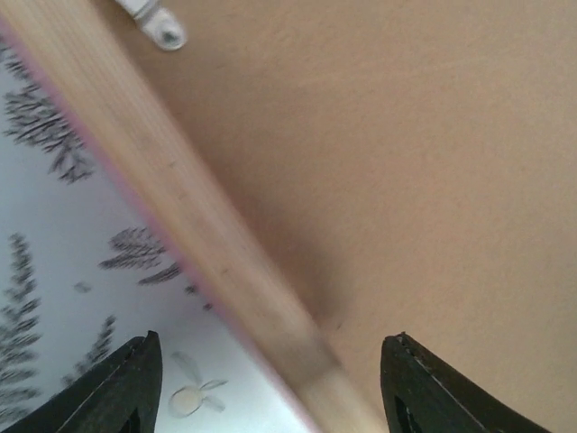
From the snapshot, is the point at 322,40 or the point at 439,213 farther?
the point at 439,213

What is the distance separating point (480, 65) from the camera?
15.6cm

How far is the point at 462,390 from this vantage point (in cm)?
6.5

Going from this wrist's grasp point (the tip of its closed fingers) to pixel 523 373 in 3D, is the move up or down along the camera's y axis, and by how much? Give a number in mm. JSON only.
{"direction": "down", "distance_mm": 32}

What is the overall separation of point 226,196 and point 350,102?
0.05 m

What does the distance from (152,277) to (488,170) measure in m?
0.13

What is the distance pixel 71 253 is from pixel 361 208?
3.41 inches

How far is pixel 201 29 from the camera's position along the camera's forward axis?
0.10 meters

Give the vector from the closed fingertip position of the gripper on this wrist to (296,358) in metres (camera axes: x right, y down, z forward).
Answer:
(0.006, 0.005, 0.014)

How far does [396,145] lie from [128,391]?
0.11 meters

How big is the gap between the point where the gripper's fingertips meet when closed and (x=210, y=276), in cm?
2.5

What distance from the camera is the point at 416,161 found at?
0.465 feet

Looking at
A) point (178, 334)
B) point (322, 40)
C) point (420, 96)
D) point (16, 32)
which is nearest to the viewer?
point (16, 32)

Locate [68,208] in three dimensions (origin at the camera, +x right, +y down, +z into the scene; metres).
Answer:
(-0.051, -0.002, 0.087)

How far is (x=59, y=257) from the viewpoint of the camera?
0.282 ft

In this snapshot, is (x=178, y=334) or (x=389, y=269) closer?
(x=178, y=334)

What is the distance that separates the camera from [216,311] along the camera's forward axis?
0.10 metres

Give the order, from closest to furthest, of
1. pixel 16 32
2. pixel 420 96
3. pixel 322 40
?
1. pixel 16 32
2. pixel 322 40
3. pixel 420 96

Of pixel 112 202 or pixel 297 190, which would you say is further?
pixel 297 190

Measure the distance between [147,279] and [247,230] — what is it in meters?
0.03

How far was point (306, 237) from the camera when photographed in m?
0.12

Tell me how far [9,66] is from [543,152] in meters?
0.19

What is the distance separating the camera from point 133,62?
9.5 centimetres

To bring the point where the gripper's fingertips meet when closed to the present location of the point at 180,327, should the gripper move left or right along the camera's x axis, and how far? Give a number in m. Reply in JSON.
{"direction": "left", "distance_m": 0.024}

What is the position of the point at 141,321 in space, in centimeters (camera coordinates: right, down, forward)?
(-3.7, 2.6, 9.5)

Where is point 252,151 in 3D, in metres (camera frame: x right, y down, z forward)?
(-0.010, -0.019, 0.112)

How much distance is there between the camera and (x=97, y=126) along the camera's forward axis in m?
0.09
